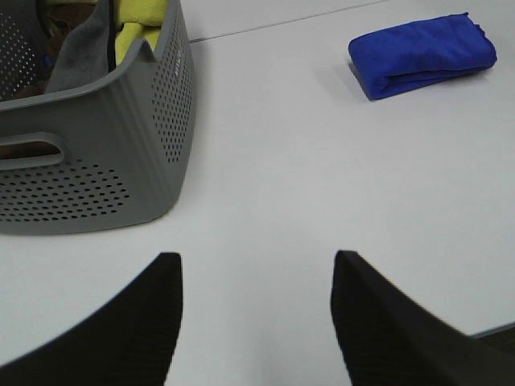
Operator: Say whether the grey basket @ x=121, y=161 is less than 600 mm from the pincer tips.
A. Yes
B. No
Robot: A. Yes
